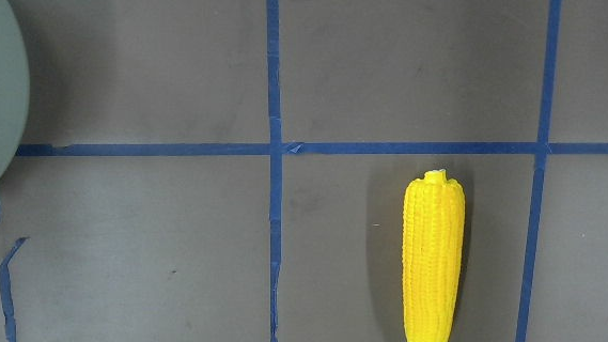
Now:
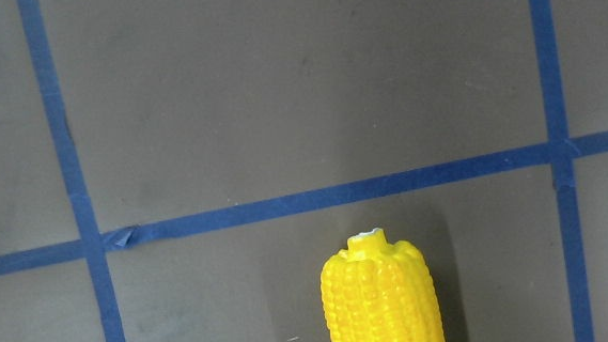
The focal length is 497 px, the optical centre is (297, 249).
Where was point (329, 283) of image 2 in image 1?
[413, 193]
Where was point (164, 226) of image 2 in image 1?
[319, 145]
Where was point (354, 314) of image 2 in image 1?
[425, 209]
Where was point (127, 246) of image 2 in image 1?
[297, 153]
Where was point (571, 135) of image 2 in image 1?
[549, 141]
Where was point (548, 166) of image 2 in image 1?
[533, 155]
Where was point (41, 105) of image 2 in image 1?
[266, 60]
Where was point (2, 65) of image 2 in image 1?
[249, 32]
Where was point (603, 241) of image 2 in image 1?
[552, 202]
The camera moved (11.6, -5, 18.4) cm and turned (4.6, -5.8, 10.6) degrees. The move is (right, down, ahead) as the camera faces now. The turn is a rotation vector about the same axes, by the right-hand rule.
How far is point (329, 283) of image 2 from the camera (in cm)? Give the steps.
Same point in image 1: (413, 193)
Lens distortion: small
Without the rotation = (413, 193) rotated by (-4.6, 5.8, -10.6) degrees = (457, 206)
Disparity in x = 457 - 329 = 128 px
Pixels from centre = 457 - 297 = 160 px
Depth = (focal length * move right - pixels from centre * move ahead) / disparity = (497 * 11.6 - 160 * 18.4) / 128 = (5765.2 - 2944) / 128 = 2821.2 / 128 = 22.0 cm
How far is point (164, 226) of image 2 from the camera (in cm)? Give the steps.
Same point in image 1: (319, 145)
Lens distortion: small
Without the rotation = (319, 145) rotated by (-4.6, 5.8, -10.6) degrees = (353, 178)
Disparity in x = 353 - 164 = 189 px
Pixels from centre = 353 - 297 = 56 px
Depth = (focal length * move right - pixels from centre * move ahead) / disparity = (497 * 11.6 - 56 * 18.4) / 189 = (5765.2 - 1030.4) / 189 = 4734.8 / 189 = 25.1 cm
